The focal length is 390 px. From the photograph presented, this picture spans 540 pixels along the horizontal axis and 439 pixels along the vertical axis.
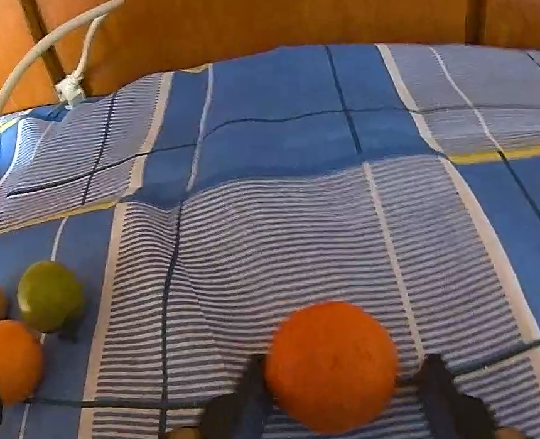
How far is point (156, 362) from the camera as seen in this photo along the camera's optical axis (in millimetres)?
139

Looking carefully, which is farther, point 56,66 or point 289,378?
point 56,66

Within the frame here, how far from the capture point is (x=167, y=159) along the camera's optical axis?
228mm

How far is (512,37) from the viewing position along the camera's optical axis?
0.281m

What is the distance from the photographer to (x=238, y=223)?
0.175m

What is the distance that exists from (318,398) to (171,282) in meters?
0.093

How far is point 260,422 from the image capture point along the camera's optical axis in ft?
0.297

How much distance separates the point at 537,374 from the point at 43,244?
0.243 m

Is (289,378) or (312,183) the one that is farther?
(312,183)

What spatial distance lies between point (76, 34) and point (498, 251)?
14.35 inches

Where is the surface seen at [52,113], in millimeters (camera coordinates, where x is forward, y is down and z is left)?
(325, -106, 216)

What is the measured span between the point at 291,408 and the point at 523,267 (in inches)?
4.13

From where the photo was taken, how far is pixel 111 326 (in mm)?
156

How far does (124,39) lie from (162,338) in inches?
10.63

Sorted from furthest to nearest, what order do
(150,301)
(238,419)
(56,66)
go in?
(56,66)
(150,301)
(238,419)

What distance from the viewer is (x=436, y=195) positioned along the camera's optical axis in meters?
0.163

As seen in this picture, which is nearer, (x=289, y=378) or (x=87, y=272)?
(x=289, y=378)

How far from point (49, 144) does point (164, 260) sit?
0.651ft

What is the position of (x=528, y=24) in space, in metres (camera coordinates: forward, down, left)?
(0.268, -0.193, -0.227)

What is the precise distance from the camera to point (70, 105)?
1.049 ft

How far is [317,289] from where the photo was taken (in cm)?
14.4

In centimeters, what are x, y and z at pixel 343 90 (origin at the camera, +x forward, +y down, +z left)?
(23.6, -8.3, -4.4)

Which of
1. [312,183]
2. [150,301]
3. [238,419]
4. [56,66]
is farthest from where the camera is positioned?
[56,66]
